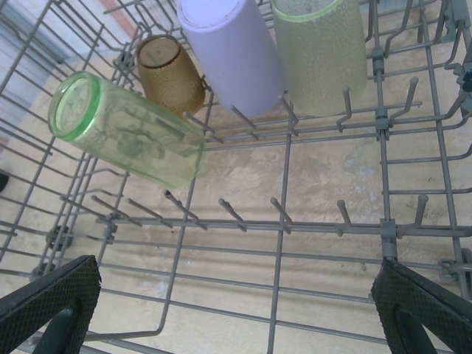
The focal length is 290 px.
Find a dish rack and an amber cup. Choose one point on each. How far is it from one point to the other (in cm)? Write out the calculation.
Dish rack: at (384, 123), depth ≈ 26.1 cm
Amber cup: at (171, 80), depth ≈ 31.4 cm
Gap in the image plane ≈ 21.1 cm
Depth gap = 31.4 - 26.1 = 5.3 cm
Straight-line distance = √(gap in the image plane² + depth gap²) = √(21.1² + 5.3²) = 21.8 cm
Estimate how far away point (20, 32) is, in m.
0.68
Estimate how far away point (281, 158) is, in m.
0.34
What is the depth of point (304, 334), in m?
0.25
